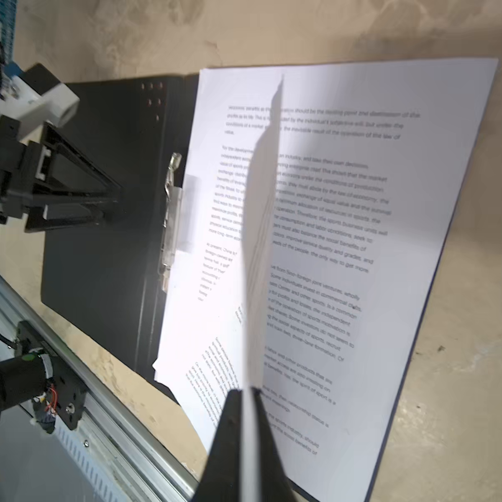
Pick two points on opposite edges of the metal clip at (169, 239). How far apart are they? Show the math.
Physical size ≈ 13.4 cm
Edges: (166, 291), (175, 152)
Size in the image = sqrt((175 - 166)^2 + (291 - 152)^2) = 139 px
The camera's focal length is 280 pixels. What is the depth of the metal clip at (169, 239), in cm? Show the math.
Depth = focal length * physical size / size in the image = 280 * 13.4 / 139 = 27.0 cm
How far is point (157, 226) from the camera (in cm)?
30.7
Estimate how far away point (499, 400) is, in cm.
16.6
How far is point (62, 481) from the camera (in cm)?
43.5
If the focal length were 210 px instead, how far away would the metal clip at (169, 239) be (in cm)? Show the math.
Depth = focal length * physical size / size in the image = 210 * 13.4 / 139 = 20.2 cm
